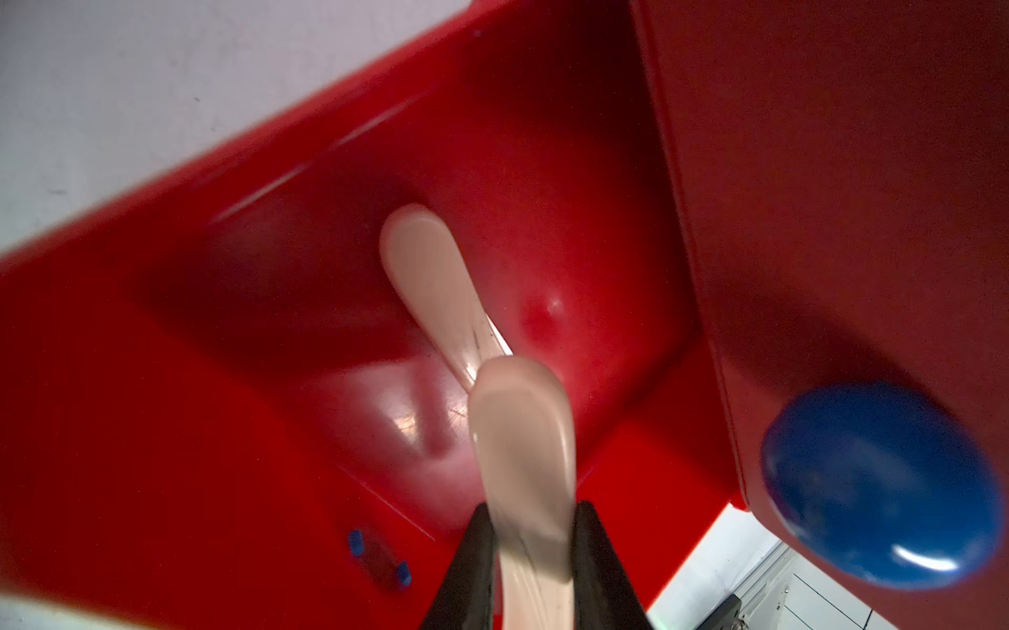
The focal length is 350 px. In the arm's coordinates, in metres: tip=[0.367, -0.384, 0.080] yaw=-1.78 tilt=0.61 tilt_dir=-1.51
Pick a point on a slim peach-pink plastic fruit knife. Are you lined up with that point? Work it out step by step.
Slim peach-pink plastic fruit knife: at (521, 464)
Spot straight below the gripper: (518, 515)
Gap right in the picture ≈ -0.005 m
Gap up in the picture ≈ 0.023 m
Picture right, in the arm's axes = (cos(yaw), sin(yaw)) = (cos(-1.78), sin(-1.78)) = (-0.208, -0.978)
Picture up, in the arm's axes = (-sin(yaw), cos(yaw)) = (0.978, -0.208)
Move = gap right · picture right + gap up · picture up = -0.005 · (-0.208, -0.978) + 0.023 · (0.978, -0.208) = (0.024, 0.000) m
Target = tip + move = (0.367, -0.384) + (0.024, 0.000) = (0.391, -0.384) m
Length of the move = √(0.024² + 0.000²) = 0.024 m
Lined up (within 0.02 m)? 0.024 ≥ 0.02, so no
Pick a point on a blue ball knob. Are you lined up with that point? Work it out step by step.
Blue ball knob: at (879, 485)
Spot straight below the gripper: (518, 515)
Gap right in the picture ≈ 0.031 m
Gap up in the picture ≈ 0.035 m
Picture right, in the arm's axes = (cos(yaw), sin(yaw)) = (cos(-1.78), sin(-1.78)) = (-0.208, -0.978)
Picture up, in the arm's axes = (-sin(yaw), cos(yaw)) = (0.978, -0.208)
Move = gap right · picture right + gap up · picture up = 0.031 · (-0.208, -0.978) + 0.035 · (0.978, -0.208) = (0.028, -0.038) m
Target = tip + move = (0.367, -0.384) + (0.028, -0.038) = (0.395, -0.422) m
Length of the move = √(0.028² + (-0.038)²) = 0.047 m
Lined up (within 0.02 m)? 0.047 ≥ 0.02, so no
